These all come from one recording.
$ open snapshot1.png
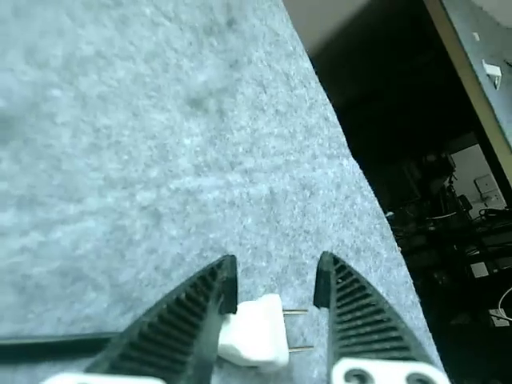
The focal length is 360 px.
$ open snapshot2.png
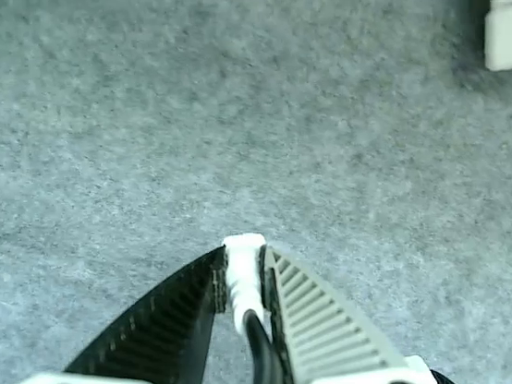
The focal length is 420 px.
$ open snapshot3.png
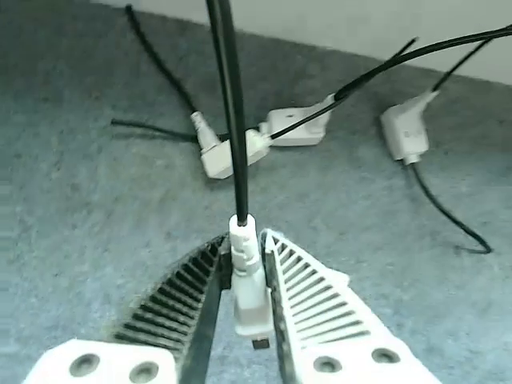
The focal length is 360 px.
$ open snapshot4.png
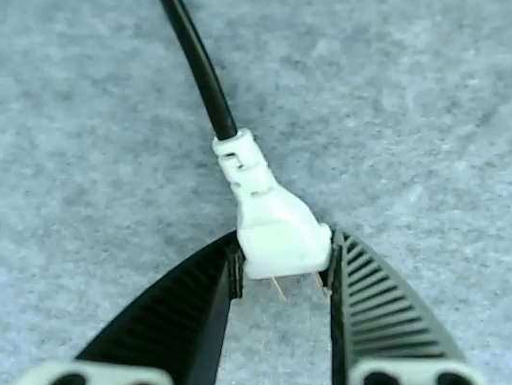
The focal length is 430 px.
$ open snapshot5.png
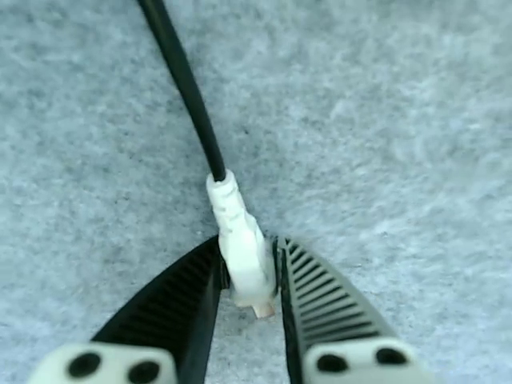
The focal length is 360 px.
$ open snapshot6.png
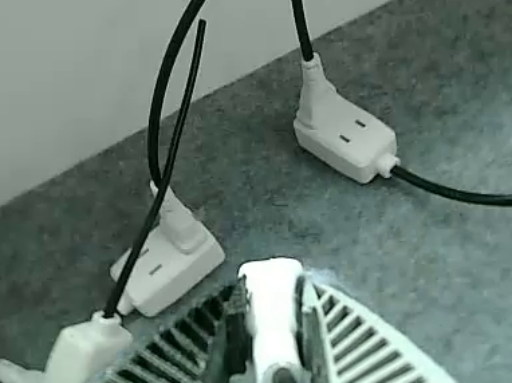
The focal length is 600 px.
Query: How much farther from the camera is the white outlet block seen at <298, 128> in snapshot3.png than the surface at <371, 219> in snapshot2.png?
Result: 142mm
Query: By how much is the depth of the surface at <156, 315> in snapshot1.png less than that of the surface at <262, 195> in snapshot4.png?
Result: 20mm
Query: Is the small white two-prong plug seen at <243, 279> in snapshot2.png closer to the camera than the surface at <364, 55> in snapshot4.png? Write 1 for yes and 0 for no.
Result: 0
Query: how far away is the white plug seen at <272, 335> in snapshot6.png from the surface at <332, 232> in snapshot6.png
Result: 176mm
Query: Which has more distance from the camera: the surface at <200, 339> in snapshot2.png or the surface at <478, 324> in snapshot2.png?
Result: the surface at <478, 324> in snapshot2.png
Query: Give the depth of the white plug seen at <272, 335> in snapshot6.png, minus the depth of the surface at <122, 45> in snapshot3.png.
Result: -224mm
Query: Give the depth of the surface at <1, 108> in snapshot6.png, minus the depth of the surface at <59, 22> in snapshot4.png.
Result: 240mm
